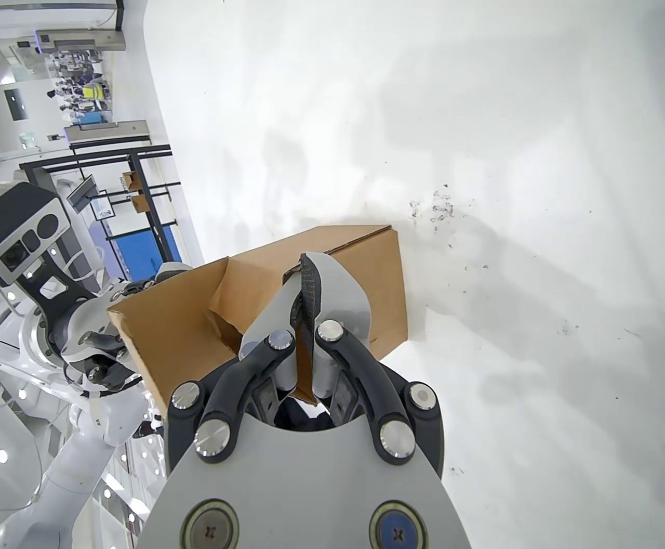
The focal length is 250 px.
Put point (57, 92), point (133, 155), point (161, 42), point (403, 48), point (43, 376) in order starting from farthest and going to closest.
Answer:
point (57, 92) > point (133, 155) > point (161, 42) > point (43, 376) > point (403, 48)

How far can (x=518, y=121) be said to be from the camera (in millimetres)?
84

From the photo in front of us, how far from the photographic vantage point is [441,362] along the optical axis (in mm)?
155

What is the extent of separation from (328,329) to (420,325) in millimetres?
101

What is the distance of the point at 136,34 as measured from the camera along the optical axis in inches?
106.22

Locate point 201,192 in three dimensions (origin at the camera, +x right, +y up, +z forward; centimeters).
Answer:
(-20.3, 14.7, 45.5)

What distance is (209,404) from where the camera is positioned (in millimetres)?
64

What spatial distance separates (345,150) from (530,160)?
0.331 feet

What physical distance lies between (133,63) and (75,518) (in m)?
4.653

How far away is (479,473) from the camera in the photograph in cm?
15.9

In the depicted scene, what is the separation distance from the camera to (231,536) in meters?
0.045

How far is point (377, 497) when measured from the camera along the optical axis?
49mm

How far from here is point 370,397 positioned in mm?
66

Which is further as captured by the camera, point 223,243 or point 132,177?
point 132,177

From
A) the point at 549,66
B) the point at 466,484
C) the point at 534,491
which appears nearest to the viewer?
the point at 549,66

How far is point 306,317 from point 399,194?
0.086 meters

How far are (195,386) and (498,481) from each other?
0.651ft

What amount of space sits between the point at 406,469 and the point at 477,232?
0.101 meters

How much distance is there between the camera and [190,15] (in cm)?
25.0

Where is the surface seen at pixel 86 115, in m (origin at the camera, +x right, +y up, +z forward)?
(-3.699, 2.625, 3.917)

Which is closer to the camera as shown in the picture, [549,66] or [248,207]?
[549,66]

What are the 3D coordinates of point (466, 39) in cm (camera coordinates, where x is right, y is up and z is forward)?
(6.0, 9.0, 8.6)
